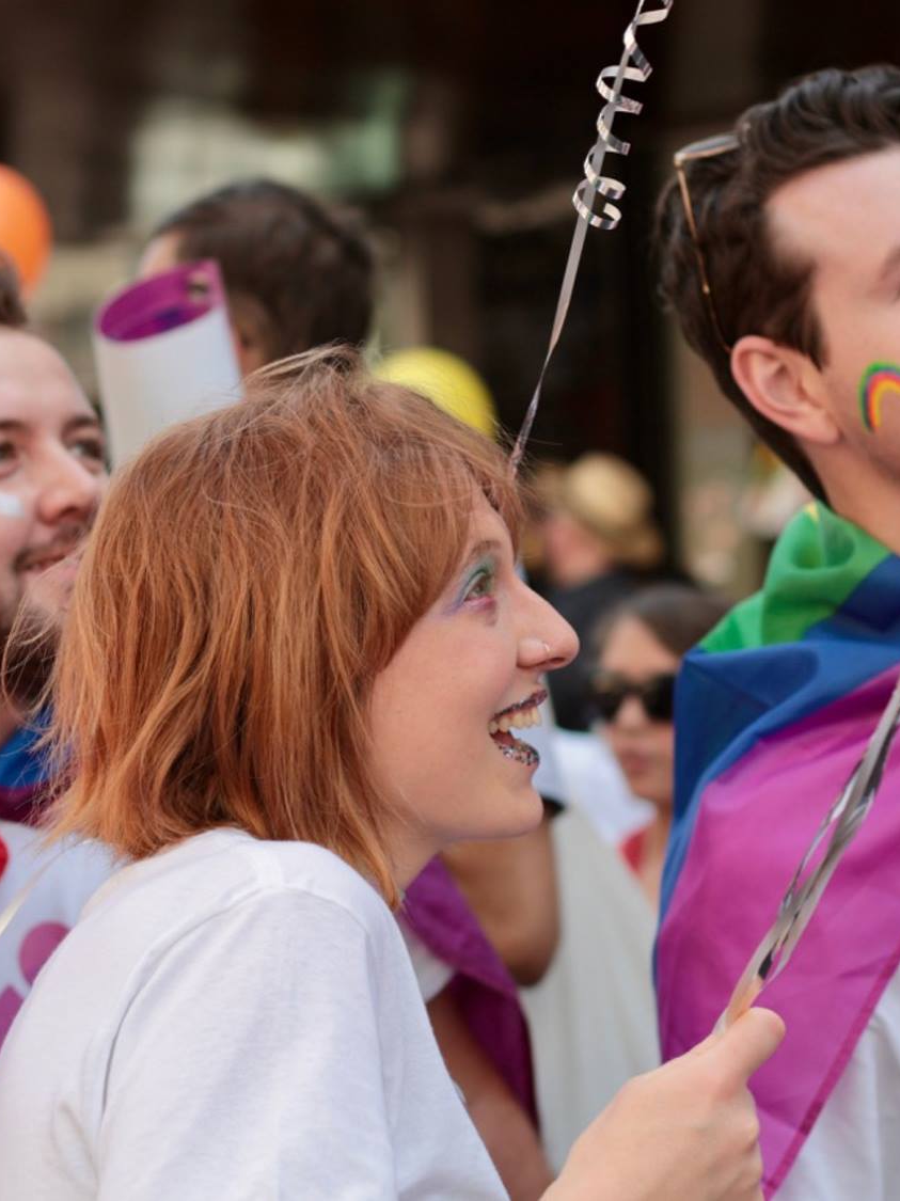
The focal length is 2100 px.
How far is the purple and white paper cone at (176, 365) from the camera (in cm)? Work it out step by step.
Endpoints: (213, 263), (112, 468)
Real size ≈ 34.3 cm
Size in pixels = √((213 - 112)² + (468 - 263)²) = 229 px
Depth = focal length × real size / size in pixels = 2100 × 34.3 / 229 = 314.5 cm
